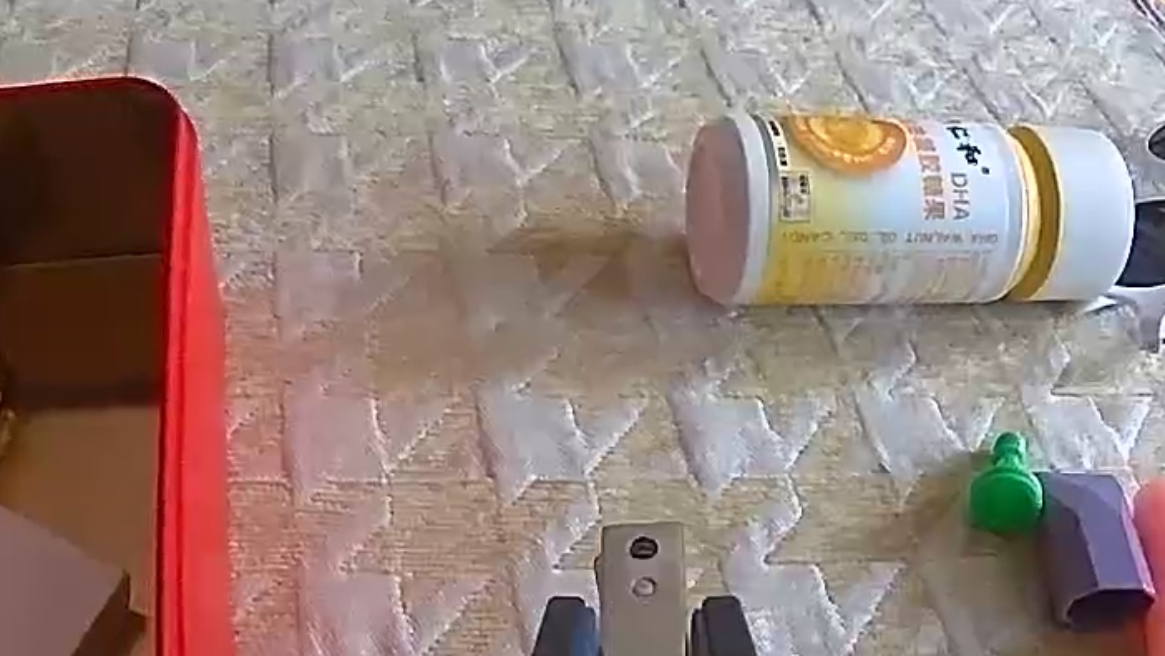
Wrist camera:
Scanning the picture right to left like Arabic text, which would you reach first, the bottle at (804, 210) or the white lid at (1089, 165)?
The white lid
If the bottle at (804, 210) is dragged toward the white lid, which side of the bottle at (804, 210) trails, right or left?
Left
